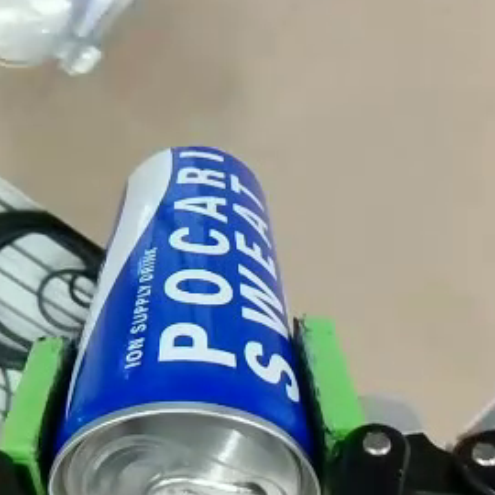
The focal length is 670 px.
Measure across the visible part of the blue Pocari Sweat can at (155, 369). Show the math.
Actual size ≈ 4.4 cm
Endpoints: (72, 379), (296, 353)
Size in the image = √((296 − 72)² + (379 − 353)²) = 226 px
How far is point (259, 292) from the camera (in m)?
0.143
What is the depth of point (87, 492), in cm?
11.0
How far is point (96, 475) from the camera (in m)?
0.109
